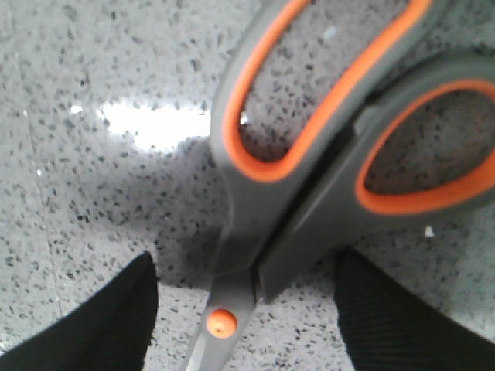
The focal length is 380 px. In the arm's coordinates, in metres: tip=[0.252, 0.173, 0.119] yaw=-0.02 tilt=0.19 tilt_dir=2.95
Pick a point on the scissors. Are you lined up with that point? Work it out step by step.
Scissors: pixel (298, 205)
Going straight down, the gripper lands at: (252, 280)
Gap right in the picture ≈ 0.014 m
Gap up in the picture ≈ 0.024 m
Picture right, in the arm's axes = (cos(yaw), sin(yaw)) = (cos(-0.02), sin(-0.02)) = (1.000, -0.020)
Picture up, in the arm's axes = (-sin(yaw), cos(yaw)) = (0.020, 1.000)
Move = gap right × picture right + gap up × picture up = 0.014 × (1.000, -0.020) + 0.024 × (0.020, 1.000) = (0.014, 0.024) m
Goal = tip + move = (0.252, 0.173) + (0.014, 0.024) = (0.266, 0.197) m
Distance to move = √(0.014² + 0.024²) = 0.028 m
Lined up (within 0.02 m)? 0.028 ≥ 0.02, so no
